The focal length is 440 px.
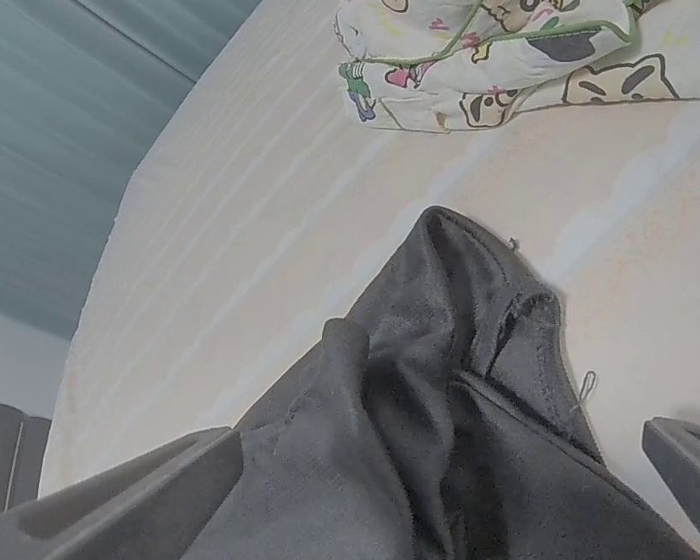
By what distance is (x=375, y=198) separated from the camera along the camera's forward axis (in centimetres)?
24.4

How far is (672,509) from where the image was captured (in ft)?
0.277

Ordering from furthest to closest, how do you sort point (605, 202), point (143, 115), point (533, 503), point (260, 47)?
1. point (143, 115)
2. point (260, 47)
3. point (605, 202)
4. point (533, 503)

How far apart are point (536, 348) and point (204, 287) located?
0.323 metres

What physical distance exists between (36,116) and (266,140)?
5.271 feet

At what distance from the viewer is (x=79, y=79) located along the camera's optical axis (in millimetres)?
1415

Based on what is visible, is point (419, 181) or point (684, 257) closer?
point (684, 257)

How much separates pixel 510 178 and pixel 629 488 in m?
0.124

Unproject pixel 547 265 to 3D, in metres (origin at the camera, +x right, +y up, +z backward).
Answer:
(0.069, 0.004, -0.144)

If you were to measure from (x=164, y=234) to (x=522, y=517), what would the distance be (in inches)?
23.47

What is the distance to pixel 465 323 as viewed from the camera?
0.151 metres

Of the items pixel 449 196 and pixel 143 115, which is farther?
pixel 143 115

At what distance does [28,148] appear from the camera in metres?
1.546

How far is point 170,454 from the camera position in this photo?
87mm

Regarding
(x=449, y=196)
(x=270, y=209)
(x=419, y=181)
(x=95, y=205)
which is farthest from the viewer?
(x=95, y=205)

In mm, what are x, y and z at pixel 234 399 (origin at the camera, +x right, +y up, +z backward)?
(-73, -75, -277)

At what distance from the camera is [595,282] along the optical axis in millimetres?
128

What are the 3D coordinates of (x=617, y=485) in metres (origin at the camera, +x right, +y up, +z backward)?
(0.066, -0.055, -0.096)

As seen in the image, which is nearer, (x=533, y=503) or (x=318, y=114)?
(x=533, y=503)

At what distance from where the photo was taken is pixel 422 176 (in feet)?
0.716

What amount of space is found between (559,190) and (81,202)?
2.047 metres

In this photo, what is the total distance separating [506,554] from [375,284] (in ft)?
0.380

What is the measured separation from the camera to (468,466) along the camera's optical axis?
12.3 cm
